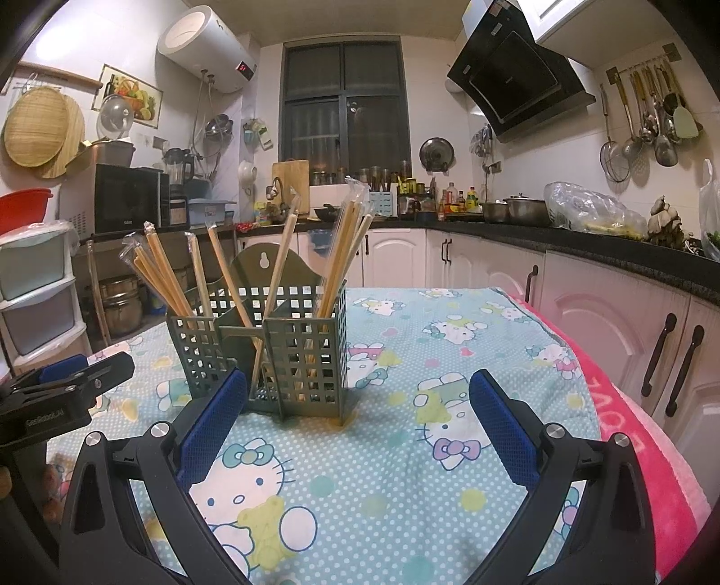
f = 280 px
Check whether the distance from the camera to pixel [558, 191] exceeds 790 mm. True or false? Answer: False.
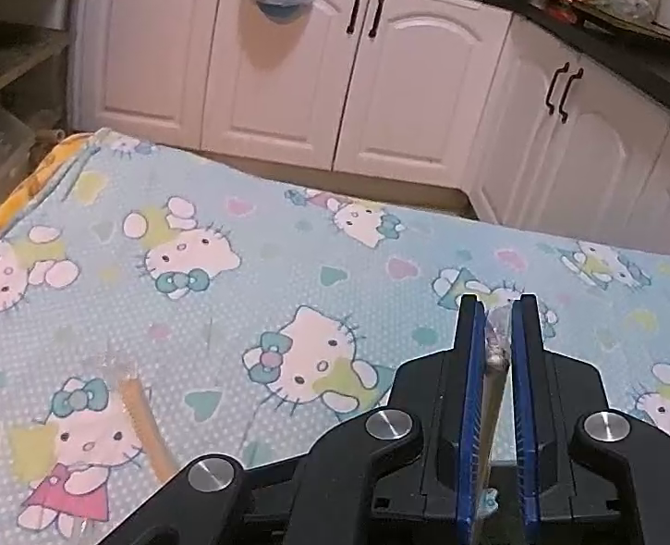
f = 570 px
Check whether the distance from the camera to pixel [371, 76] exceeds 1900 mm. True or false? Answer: False.
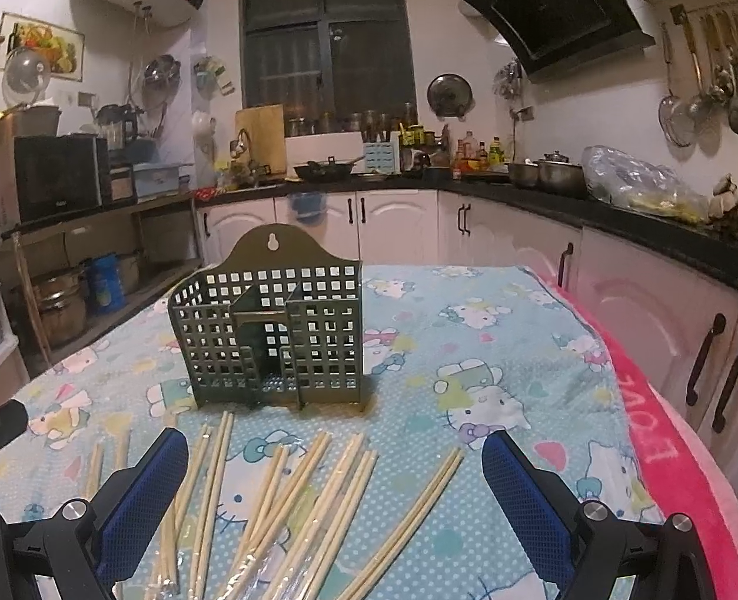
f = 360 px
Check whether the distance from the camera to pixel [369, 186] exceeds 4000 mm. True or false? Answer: False.
